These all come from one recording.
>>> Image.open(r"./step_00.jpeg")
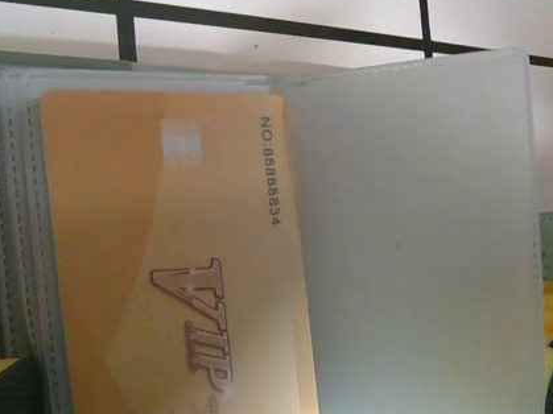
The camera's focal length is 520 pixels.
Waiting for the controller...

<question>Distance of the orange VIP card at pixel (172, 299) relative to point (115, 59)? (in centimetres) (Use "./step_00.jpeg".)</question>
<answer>5.5 cm</answer>
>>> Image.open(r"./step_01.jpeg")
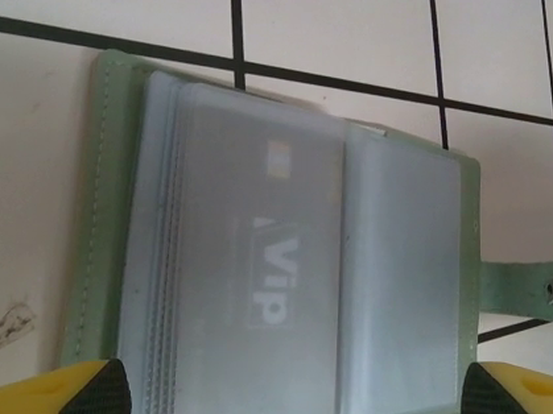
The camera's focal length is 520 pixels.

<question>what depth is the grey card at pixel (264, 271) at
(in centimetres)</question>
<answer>14.7 cm</answer>
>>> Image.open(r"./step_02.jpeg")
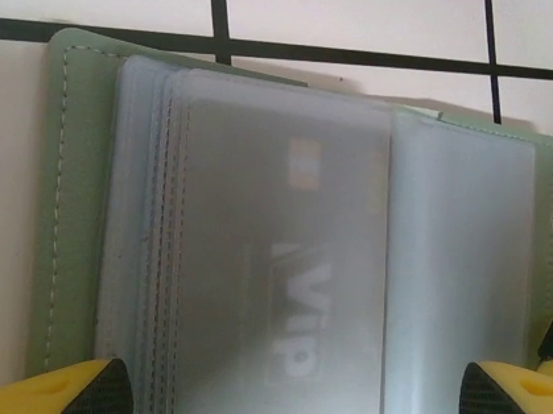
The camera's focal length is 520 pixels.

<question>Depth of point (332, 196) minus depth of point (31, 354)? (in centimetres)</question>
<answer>2.5 cm</answer>
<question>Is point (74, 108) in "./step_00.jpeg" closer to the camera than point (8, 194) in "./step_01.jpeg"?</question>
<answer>yes</answer>
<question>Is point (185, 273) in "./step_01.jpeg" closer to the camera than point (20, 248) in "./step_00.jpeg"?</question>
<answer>no</answer>
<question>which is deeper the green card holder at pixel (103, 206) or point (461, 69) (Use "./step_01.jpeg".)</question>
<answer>point (461, 69)</answer>
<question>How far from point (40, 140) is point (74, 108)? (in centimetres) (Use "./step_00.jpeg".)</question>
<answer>0.8 cm</answer>
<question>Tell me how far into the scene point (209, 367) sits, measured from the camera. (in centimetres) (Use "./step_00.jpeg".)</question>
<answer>10.8 cm</answer>
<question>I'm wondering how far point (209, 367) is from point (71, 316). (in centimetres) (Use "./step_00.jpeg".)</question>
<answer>3.0 cm</answer>
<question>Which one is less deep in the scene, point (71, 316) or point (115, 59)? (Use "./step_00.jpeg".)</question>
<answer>point (71, 316)</answer>
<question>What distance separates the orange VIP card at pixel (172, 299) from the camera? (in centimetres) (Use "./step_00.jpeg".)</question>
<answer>10.4 cm</answer>
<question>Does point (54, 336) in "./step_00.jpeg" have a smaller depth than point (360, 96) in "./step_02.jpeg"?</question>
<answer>yes</answer>
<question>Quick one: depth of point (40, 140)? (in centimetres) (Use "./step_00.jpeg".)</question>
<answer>9.5 cm</answer>
